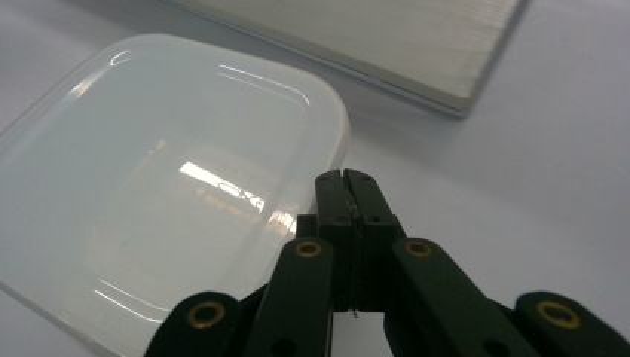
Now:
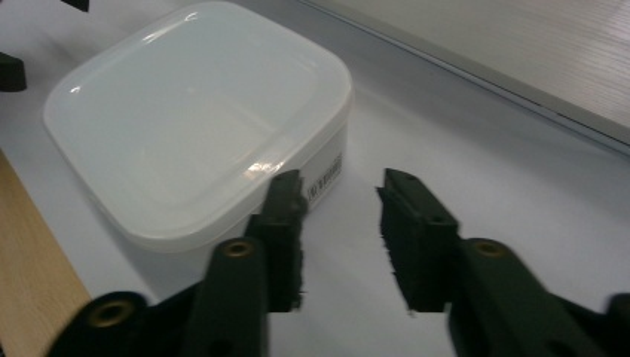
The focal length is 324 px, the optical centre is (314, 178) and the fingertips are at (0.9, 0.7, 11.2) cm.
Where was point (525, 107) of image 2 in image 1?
[357, 78]
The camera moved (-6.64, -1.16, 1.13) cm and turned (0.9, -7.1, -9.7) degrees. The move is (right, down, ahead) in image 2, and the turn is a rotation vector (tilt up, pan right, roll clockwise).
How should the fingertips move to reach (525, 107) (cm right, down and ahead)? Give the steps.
In image 1: (357, 78)
Lens distortion: small
With the camera's turn undone = (357, 78) rotated by (-0.9, 7.1, 9.7) degrees = (415, 93)
Disparity in x = 415 - 525 = -110 px
Pixels from centre = 415 - 314 = 101 px
Depth = (focal length * move right - pixels from centre * move ahead) / disparity = (324 * (-6.64) - 101 * 1.13) / (-110) = (-2151.36 - 114.13) / (-110) = -2265.49 / (-110) = 20.6 cm
Right of the camera ~ 13.6 cm
Down from the camera ~ -4.5 cm
From the fingertips = (right, down, depth) - fingertips = (13.6, -4.5, 20.6) - (0.9, 0.7, 11.2) = (12.7, -5.2, 9.4) cm
If I closed now, would that point be between the fingertips? no
